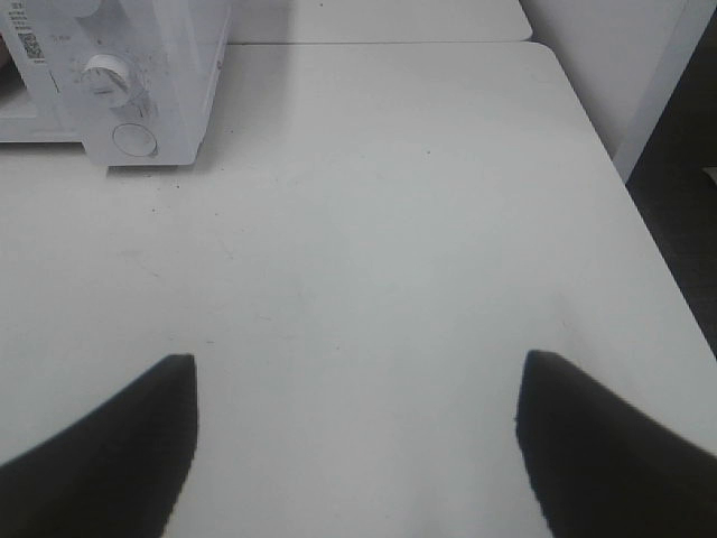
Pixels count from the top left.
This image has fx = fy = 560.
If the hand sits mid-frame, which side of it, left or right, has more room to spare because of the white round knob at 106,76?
right
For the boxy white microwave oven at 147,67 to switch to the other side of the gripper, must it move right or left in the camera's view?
right
